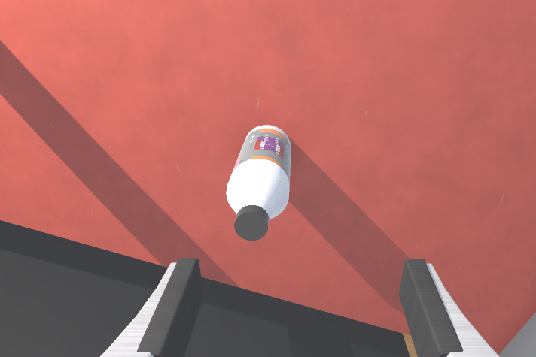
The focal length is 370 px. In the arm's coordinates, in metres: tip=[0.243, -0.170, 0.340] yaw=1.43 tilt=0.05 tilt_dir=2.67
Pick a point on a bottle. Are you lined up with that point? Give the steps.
Bottle: at (260, 181)
Spot straight below the gripper: (298, 74)
Error right in the image ≈ -0.038 m
Error up in the image ≈ -0.076 m
Image right, in the arm's axes = (cos(yaw), sin(yaw)) = (cos(1.43), sin(1.43)) = (0.140, 0.990)
Image up, in the arm's axes = (-sin(yaw), cos(yaw)) = (-0.990, 0.140)
Move = error right · image right + error up · image up = -0.038 · (0.140, 0.990) + (-0.076) · (-0.990, 0.140) = (0.070, -0.048) m
New position = tip + move = (0.243, -0.170) + (0.070, -0.048) = (0.313, -0.218) m
Distance to move = √(0.070² + (-0.048)²) = 0.085 m
Lined up (within 0.02 m)? 0.085 ≥ 0.02, so no
